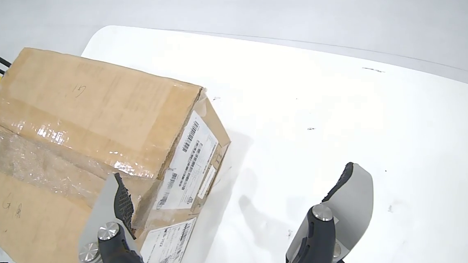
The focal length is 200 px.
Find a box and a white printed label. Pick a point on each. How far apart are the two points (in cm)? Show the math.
Box: at (64, 121), depth: about 20.9 cm
White printed label: at (211, 174), depth: about 30.2 cm
Difference in the image plane: about 16.2 cm
Depth difference = 30.2 - 20.9 = 9.3 cm
Distance = sqrt(difference in the image plane^2 + depth difference^2) = sqrt(16.2^2 + 9.3^2) = 18.7 cm
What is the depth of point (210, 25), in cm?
128.5
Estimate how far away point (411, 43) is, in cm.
95.9
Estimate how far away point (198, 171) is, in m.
0.25
